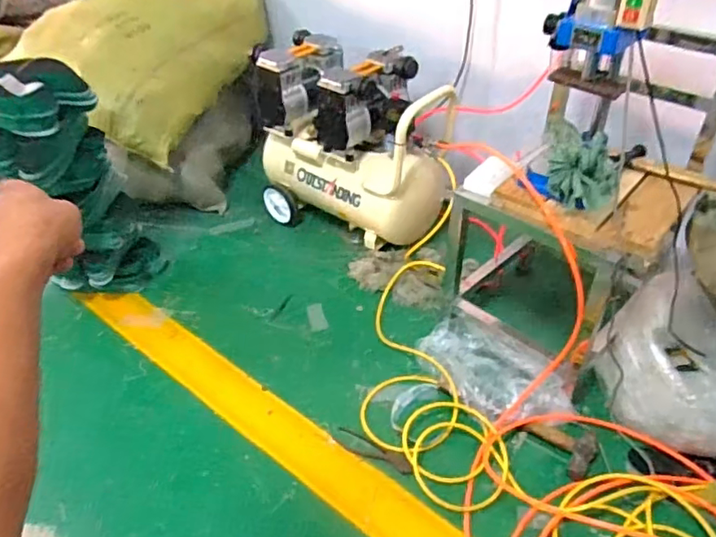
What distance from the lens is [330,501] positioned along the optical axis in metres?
1.255

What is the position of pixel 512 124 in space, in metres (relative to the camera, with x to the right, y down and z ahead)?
(0.448, -0.418, 1.658)

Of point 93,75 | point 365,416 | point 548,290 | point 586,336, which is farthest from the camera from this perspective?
point 93,75

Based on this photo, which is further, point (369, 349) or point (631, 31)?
point (369, 349)

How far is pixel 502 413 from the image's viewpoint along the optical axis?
4.443 feet

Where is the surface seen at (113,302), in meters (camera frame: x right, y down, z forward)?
(-0.744, 0.103, 1.748)

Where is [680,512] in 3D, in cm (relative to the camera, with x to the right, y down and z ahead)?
(64.9, 49.0, 115.3)

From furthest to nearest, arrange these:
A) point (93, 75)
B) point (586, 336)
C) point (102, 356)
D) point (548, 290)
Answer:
1. point (93, 75)
2. point (548, 290)
3. point (102, 356)
4. point (586, 336)

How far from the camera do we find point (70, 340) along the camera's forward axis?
160.4 cm

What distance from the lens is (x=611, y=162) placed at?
109.7 cm

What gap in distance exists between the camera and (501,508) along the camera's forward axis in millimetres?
1175

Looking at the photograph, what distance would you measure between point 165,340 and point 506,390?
923 mm

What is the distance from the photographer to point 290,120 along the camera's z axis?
71.07 inches

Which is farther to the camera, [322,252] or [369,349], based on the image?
[322,252]

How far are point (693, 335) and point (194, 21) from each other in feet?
5.827

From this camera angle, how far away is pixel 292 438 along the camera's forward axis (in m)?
1.347

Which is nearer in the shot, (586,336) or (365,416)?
(586,336)

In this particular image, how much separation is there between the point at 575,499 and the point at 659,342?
15.07 inches

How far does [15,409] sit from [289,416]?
1.121 meters

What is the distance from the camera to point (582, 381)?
1404 millimetres

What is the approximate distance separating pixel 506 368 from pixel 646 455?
35.3 cm

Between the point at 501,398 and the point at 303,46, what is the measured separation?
48.97 inches

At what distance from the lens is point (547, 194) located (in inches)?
45.91
